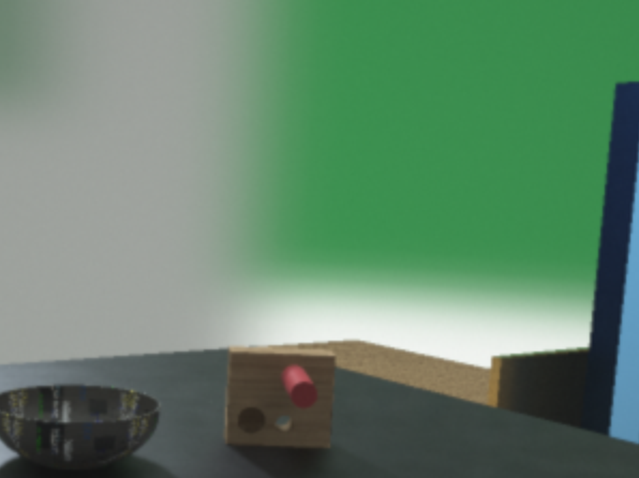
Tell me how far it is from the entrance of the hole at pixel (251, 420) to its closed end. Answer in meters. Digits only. 0.02
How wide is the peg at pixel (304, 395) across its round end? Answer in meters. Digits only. 0.02
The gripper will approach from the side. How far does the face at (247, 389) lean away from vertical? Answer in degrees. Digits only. 0
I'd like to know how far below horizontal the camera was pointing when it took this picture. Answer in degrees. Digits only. 3
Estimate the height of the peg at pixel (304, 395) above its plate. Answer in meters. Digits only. 0.06
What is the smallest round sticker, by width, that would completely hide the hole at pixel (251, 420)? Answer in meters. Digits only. 0.02
